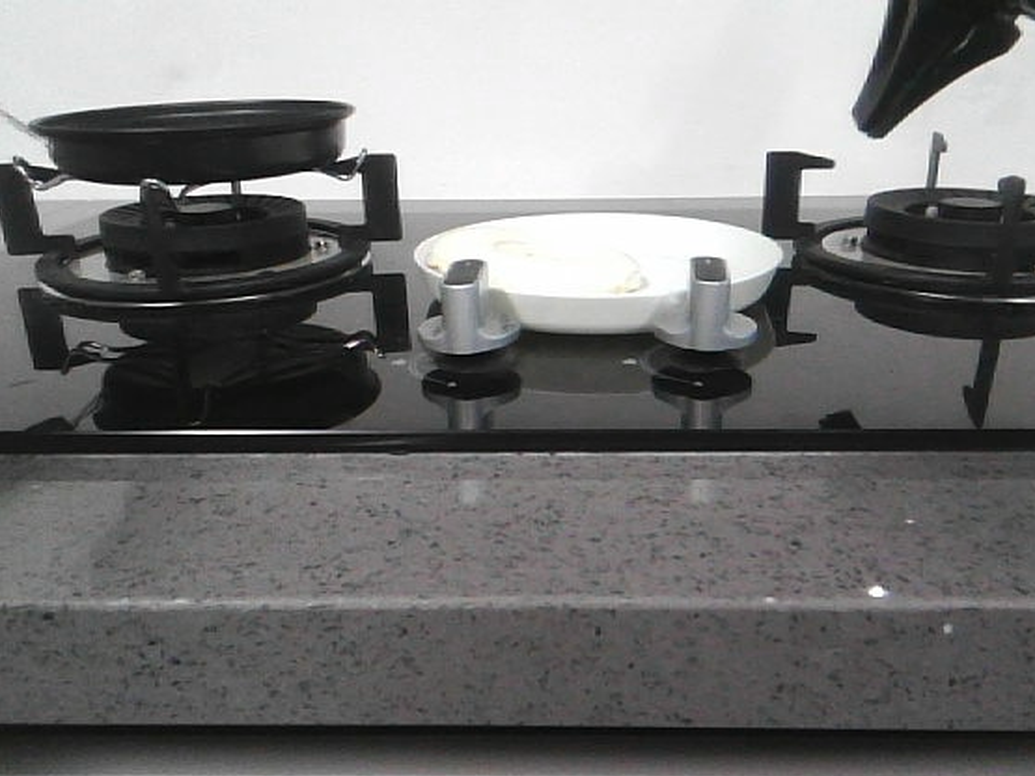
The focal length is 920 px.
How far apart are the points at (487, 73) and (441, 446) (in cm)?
53.5
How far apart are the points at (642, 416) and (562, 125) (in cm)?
26.9
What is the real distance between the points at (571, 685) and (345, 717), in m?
0.061
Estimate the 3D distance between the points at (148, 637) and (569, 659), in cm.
11.0
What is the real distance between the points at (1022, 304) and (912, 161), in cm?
37.9
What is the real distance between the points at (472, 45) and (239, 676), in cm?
63.3
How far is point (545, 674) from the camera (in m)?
0.241
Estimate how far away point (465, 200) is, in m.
0.788
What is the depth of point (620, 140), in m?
0.766
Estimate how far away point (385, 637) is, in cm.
23.6
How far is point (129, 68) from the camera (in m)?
0.756
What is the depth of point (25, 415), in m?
0.871
